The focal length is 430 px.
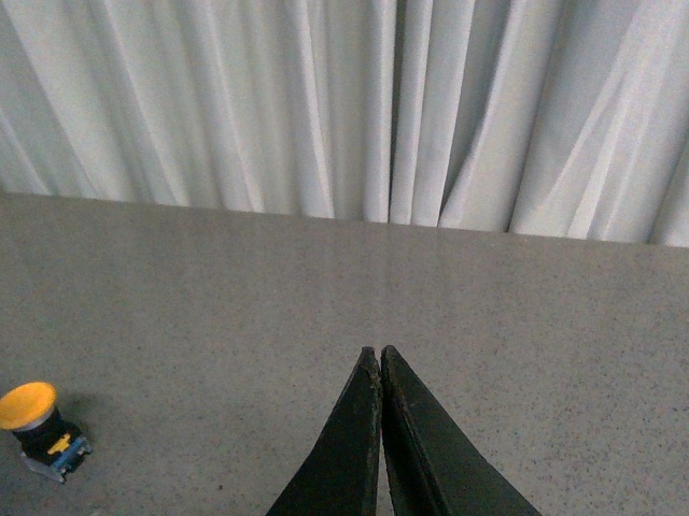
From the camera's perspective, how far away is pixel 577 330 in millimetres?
449

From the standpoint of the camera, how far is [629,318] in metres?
0.461

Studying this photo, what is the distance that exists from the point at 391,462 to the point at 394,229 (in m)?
0.578

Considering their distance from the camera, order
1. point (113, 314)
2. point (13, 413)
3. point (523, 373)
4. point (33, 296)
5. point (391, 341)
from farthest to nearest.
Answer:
point (33, 296) > point (113, 314) > point (391, 341) > point (523, 373) > point (13, 413)

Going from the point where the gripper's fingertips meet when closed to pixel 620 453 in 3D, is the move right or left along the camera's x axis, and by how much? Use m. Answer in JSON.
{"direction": "right", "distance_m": 0.206}

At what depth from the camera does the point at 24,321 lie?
1.608 feet

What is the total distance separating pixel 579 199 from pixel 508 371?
284 millimetres

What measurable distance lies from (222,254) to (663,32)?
57.3cm

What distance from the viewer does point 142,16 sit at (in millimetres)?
588

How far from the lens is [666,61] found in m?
0.457

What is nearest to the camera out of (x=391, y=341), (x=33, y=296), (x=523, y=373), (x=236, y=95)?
(x=523, y=373)

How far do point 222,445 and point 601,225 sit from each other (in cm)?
55.1

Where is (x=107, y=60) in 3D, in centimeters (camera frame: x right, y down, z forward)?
(-35.2, -30.1, 62.9)

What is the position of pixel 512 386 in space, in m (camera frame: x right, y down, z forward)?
(0.154, 0.113, 0.390)

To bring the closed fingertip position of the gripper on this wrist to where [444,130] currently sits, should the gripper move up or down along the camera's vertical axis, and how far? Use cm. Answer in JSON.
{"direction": "up", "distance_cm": 19.0}

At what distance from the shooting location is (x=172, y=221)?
0.697 m

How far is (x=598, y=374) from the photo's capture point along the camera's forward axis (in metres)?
0.397

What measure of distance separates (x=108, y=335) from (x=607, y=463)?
0.486 meters

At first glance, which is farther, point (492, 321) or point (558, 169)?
point (558, 169)

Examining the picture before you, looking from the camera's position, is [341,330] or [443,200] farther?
[443,200]

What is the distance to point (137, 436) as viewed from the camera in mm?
359

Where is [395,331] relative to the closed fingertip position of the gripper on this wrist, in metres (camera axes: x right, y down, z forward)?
(0.046, 0.051, 0.358)

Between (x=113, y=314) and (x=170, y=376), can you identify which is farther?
(x=113, y=314)

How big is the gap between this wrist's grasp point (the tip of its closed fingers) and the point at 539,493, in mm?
284

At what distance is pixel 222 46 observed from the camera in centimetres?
57.4

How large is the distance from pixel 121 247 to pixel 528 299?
56.2cm

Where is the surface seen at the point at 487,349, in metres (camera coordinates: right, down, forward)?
(0.143, 0.087, 0.430)
